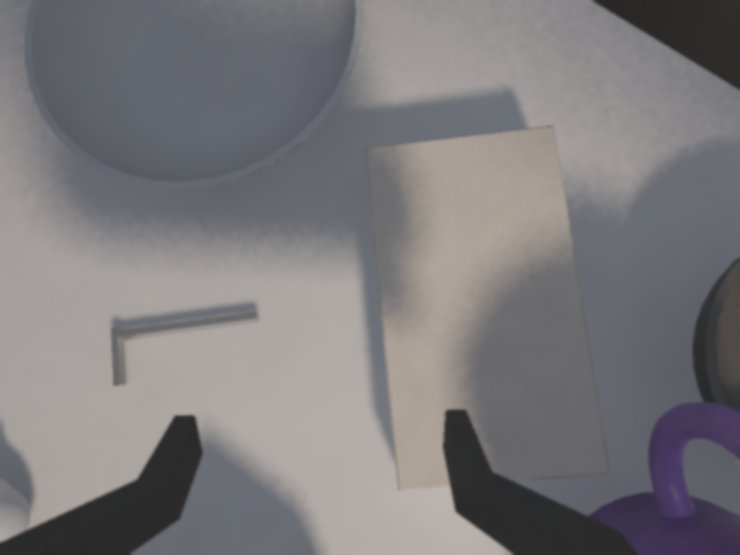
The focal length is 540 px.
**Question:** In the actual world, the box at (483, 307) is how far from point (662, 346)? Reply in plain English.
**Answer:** Point (662, 346) lies at a distance from the box at (483, 307) of about 3.0 in.

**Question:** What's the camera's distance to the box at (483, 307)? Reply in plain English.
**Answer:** From the viewpoint of this photo, the box at (483, 307) is 7.4 in away.

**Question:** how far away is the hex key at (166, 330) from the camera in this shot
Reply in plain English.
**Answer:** The range from the camera to the hex key at (166, 330) is 8.6 in.

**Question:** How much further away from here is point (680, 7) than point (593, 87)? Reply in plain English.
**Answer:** The depth of point (680, 7) exceeds that of point (593, 87) by 15.2 in.

